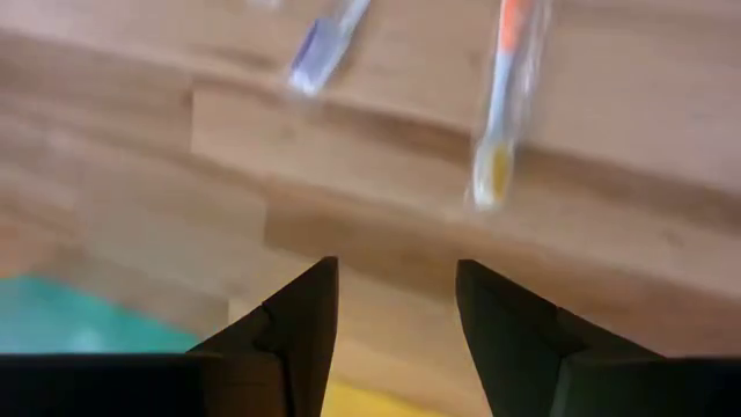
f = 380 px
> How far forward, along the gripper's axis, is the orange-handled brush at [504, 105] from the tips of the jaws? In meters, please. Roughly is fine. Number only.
0.07
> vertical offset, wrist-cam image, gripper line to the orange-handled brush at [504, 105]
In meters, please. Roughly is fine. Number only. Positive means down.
-0.04
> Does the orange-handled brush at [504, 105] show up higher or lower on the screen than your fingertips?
higher
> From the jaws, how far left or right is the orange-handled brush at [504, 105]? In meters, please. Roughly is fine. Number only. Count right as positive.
0.05
